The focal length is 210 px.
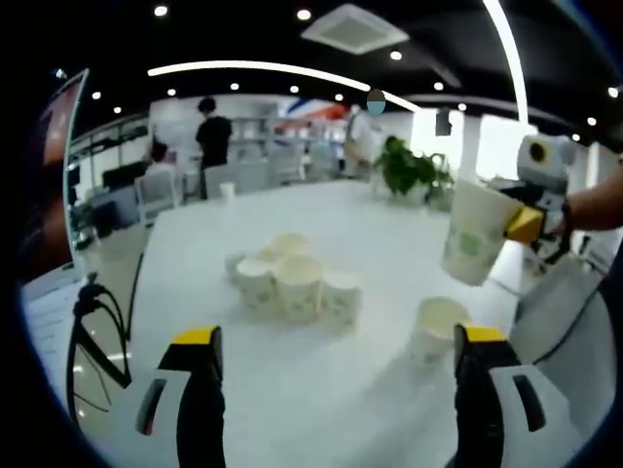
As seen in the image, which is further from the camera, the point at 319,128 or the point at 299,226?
the point at 319,128

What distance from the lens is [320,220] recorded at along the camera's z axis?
0.692 m

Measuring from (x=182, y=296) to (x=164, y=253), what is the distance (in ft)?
0.777

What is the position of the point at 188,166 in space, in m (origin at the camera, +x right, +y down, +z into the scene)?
(-2.152, -1.113, 2.452)

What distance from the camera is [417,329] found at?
0.678 ft

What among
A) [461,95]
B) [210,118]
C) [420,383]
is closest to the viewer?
[420,383]

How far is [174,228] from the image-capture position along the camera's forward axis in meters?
0.597

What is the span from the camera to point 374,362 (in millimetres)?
233

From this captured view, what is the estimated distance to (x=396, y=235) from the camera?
610mm

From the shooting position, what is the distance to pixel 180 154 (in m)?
2.220

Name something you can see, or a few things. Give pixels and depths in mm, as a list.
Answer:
- table [331,390]: 196 mm
- single cup [433,332]: 187 mm
- held paper cup [474,233]: 135 mm

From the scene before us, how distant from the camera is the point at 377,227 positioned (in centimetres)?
66.1

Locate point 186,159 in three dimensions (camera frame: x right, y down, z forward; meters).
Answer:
(-2.156, -1.202, 2.377)

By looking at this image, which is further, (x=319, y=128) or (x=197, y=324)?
(x=319, y=128)

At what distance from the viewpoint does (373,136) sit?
1.552m

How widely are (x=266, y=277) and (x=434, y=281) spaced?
337mm

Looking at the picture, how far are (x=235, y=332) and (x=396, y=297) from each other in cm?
27.8

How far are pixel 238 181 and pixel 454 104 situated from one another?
552.7cm
